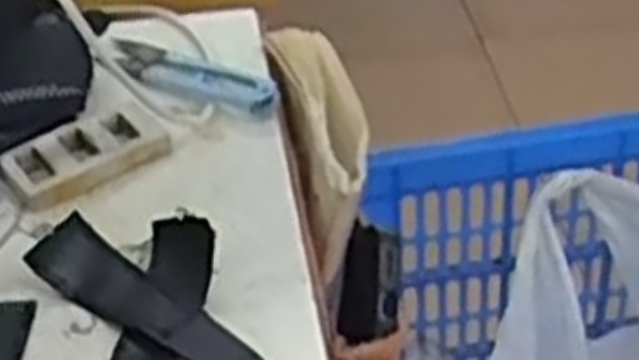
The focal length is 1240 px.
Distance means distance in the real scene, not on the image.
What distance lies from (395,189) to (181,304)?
384mm

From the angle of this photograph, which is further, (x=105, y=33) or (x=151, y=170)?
(x=105, y=33)

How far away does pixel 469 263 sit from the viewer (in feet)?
2.910

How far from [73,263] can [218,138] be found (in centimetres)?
10.6

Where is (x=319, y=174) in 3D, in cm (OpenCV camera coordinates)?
(0.0, -0.2, 53.6)

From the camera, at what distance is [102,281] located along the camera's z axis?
0.488 m

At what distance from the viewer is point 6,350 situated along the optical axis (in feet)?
1.549

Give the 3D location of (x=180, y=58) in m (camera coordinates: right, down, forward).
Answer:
(-0.067, -0.058, 0.604)

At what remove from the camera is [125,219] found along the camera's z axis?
53.7 cm

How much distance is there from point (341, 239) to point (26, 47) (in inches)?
6.94

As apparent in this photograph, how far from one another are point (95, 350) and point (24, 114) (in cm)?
13.2

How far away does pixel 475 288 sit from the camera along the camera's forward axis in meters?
0.907

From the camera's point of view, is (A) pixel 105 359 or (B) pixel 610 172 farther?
(B) pixel 610 172

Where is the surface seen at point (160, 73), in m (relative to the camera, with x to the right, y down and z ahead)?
(-0.075, -0.050, 0.597)

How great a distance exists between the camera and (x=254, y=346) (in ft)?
1.530

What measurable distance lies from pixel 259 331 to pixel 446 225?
0.393 metres

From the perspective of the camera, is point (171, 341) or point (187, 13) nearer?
point (171, 341)

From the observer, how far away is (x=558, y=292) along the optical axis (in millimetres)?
819

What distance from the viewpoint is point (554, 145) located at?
2.736 ft

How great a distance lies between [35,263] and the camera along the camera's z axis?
0.493m

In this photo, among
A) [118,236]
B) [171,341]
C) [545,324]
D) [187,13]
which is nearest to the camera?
[171,341]

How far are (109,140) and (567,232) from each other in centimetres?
43.7

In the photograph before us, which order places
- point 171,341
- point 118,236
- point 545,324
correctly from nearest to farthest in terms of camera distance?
point 171,341, point 118,236, point 545,324
